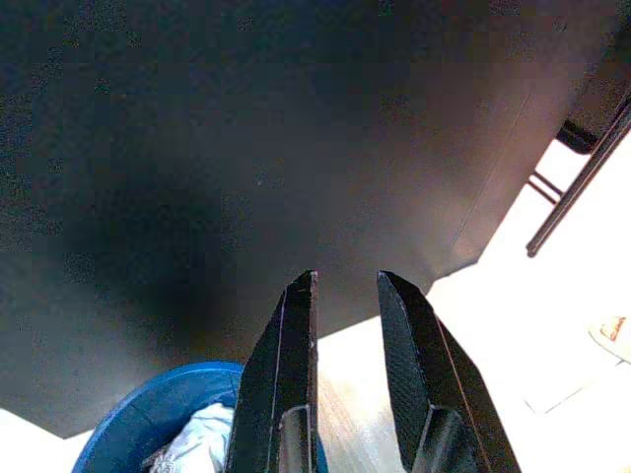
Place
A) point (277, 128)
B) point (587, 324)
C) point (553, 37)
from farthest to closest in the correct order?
point (587, 324) → point (553, 37) → point (277, 128)

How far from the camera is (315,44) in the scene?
0.347m

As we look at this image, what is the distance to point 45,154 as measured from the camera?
1.026ft

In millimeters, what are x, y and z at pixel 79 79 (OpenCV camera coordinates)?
(-167, -109, 284)

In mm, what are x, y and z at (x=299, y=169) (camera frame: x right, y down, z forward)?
(-16, -69, 448)

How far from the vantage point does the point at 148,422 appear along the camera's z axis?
1.791 ft

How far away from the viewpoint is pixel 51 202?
13.63 inches

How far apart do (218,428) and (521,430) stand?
56.0 cm

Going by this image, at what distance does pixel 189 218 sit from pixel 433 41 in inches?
12.30

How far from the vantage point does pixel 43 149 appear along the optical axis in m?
0.309

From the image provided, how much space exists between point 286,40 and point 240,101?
6.4 centimetres

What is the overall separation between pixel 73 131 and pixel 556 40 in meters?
0.550

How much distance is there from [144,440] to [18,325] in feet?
0.788

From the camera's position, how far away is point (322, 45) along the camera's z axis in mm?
350

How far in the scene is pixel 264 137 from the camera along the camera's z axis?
1.291ft

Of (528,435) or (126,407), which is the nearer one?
(126,407)

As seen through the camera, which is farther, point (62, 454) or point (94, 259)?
point (62, 454)

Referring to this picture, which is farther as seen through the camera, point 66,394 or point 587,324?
point 587,324

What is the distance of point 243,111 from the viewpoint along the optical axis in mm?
361

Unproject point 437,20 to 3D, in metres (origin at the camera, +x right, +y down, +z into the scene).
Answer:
(0.120, -0.206, 0.387)

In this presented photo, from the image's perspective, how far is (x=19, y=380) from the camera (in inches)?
20.20

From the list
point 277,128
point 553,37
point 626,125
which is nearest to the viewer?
point 277,128

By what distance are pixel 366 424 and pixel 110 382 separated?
44.4 cm
